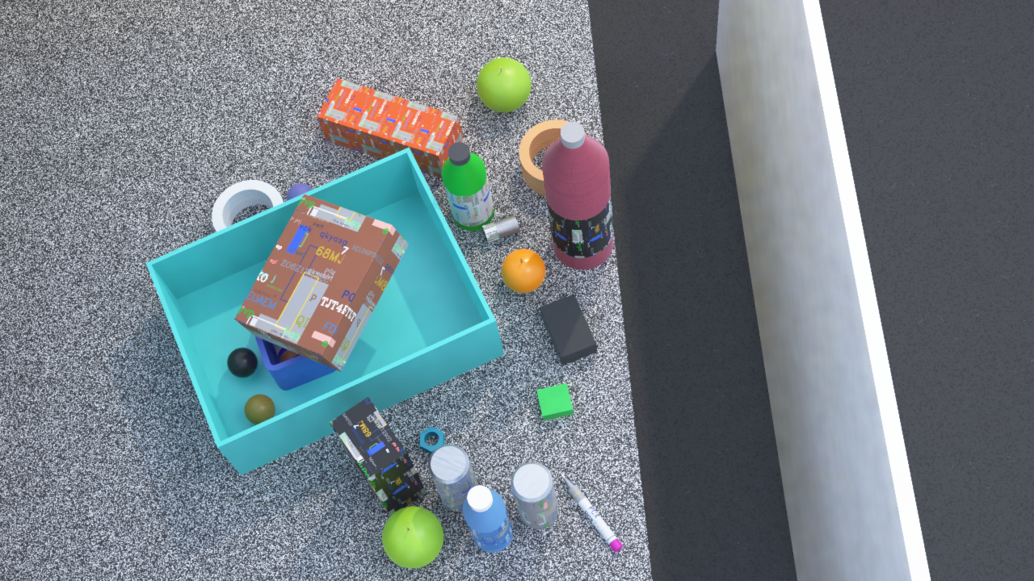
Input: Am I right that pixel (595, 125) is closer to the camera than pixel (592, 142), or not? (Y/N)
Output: N
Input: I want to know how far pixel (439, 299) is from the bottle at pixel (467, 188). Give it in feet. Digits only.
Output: 0.6
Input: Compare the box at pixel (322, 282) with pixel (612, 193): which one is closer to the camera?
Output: box at pixel (322, 282)
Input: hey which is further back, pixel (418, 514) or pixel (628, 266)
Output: pixel (628, 266)
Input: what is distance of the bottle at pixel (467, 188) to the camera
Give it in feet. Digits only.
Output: 6.6
